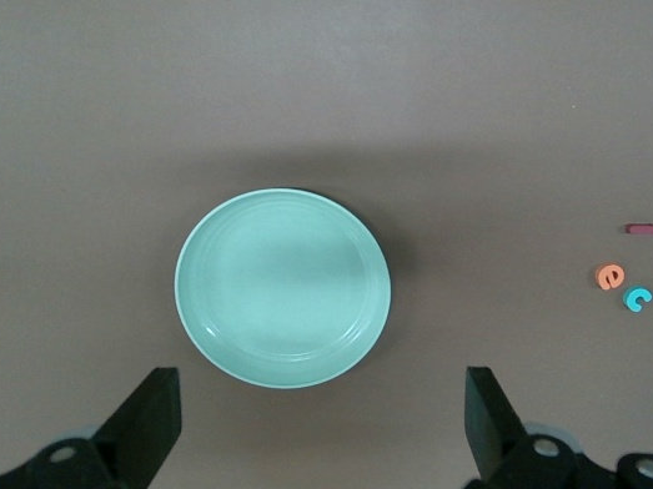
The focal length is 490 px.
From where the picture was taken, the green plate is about 46 cm away.
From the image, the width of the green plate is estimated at 20 cm.
